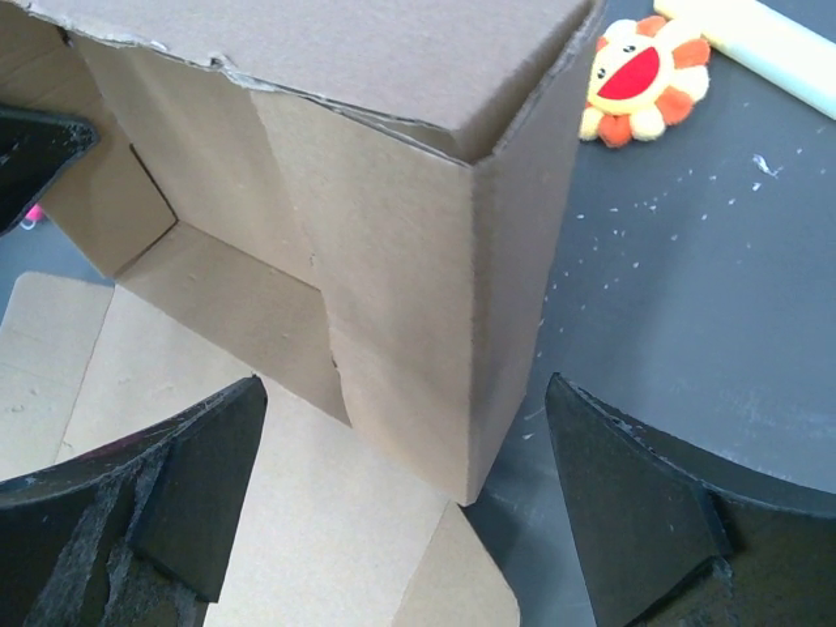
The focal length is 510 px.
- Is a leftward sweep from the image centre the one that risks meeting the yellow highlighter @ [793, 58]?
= no
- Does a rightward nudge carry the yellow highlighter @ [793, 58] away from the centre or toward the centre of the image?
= away from the centre
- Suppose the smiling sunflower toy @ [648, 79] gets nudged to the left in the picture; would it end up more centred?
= yes
